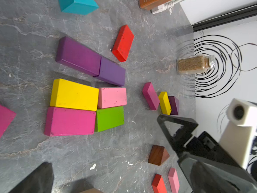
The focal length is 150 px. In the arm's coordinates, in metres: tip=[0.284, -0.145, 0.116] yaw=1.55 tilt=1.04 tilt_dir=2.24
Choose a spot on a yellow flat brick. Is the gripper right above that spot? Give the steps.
Yellow flat brick: pixel (74, 94)
Spot straight below the gripper: (41, 141)
Offset right in the picture ≈ 0.029 m
Offset up in the picture ≈ 0.049 m
Picture right, in the arm's axes = (cos(yaw), sin(yaw)) = (cos(1.55), sin(1.55)) = (0.021, 1.000)
Picture up, in the arm's axes = (-sin(yaw), cos(yaw)) = (-1.000, 0.021)
Move = offset right * picture right + offset up * picture up = 0.029 * (0.021, 1.000) + 0.049 * (-1.000, 0.021) = (-0.048, 0.030) m
Goal = tip + move = (0.284, -0.145) + (-0.048, 0.030) = (0.236, -0.115) m
Distance to move = sqrt((-0.048)^2 + 0.030^2) = 0.057 m
Lined up (within 0.02 m)? 0.057 >= 0.02, so no
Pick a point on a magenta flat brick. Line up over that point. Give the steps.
Magenta flat brick: pixel (69, 120)
Spot straight below the gripper: (41, 141)
Offset right in the picture ≈ 0.024 m
Offset up in the picture ≈ 0.019 m
Picture right, in the arm's axes = (cos(yaw), sin(yaw)) = (cos(1.55), sin(1.55)) = (0.021, 1.000)
Picture up, in the arm's axes = (-sin(yaw), cos(yaw)) = (-1.000, 0.021)
Move = offset right * picture right + offset up * picture up = 0.024 * (0.021, 1.000) + 0.019 * (-1.000, 0.021) = (-0.018, 0.024) m
Goal = tip + move = (0.284, -0.145) + (-0.018, 0.024) = (0.266, -0.121) m
Distance to move = sqrt((-0.018)^2 + 0.024^2) = 0.030 m
Lined up already (within 0.02 m)? 0.030 >= 0.02, so no
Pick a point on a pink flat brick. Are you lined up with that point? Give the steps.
Pink flat brick: pixel (112, 97)
Spot straight below the gripper: (41, 141)
Offset right in the picture ≈ 0.097 m
Offset up in the picture ≈ 0.046 m
Picture right, in the arm's axes = (cos(yaw), sin(yaw)) = (cos(1.55), sin(1.55)) = (0.021, 1.000)
Picture up, in the arm's axes = (-sin(yaw), cos(yaw)) = (-1.000, 0.021)
Move = offset right * picture right + offset up * picture up = 0.097 * (0.021, 1.000) + 0.046 * (-1.000, 0.021) = (-0.044, 0.098) m
Goal = tip + move = (0.284, -0.145) + (-0.044, 0.098) = (0.240, -0.047) m
Distance to move = sqrt((-0.044)^2 + 0.098^2) = 0.107 m
Lined up (within 0.02 m)? 0.107 >= 0.02, so no
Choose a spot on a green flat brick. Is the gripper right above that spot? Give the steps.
Green flat brick: pixel (109, 118)
Spot straight below the gripper: (41, 141)
Offset right in the picture ≈ 0.092 m
Offset up in the picture ≈ 0.018 m
Picture right, in the arm's axes = (cos(yaw), sin(yaw)) = (cos(1.55), sin(1.55)) = (0.021, 1.000)
Picture up, in the arm's axes = (-sin(yaw), cos(yaw)) = (-1.000, 0.021)
Move = offset right * picture right + offset up * picture up = 0.092 * (0.021, 1.000) + 0.018 * (-1.000, 0.021) = (-0.016, 0.092) m
Goal = tip + move = (0.284, -0.145) + (-0.016, 0.092) = (0.268, -0.053) m
Distance to move = sqrt((-0.016)^2 + 0.092^2) = 0.093 m
Lined up (within 0.02 m)? 0.093 >= 0.02, so no
